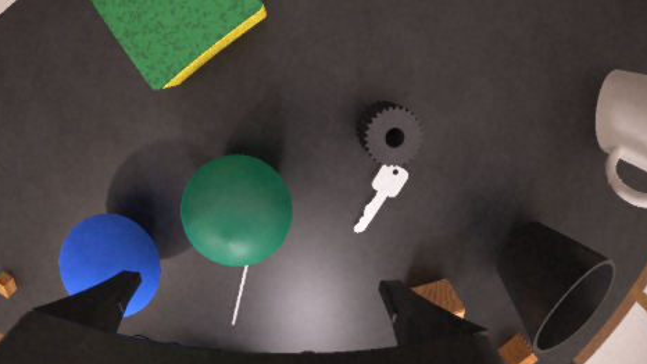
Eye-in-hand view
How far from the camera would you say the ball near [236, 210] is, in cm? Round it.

12 cm.

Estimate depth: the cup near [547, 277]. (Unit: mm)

159 mm.

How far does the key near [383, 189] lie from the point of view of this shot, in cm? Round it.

18 cm.

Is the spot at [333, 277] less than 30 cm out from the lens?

Yes.

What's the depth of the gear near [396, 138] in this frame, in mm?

162 mm.

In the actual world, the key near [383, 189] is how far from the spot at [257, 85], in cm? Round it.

9 cm.

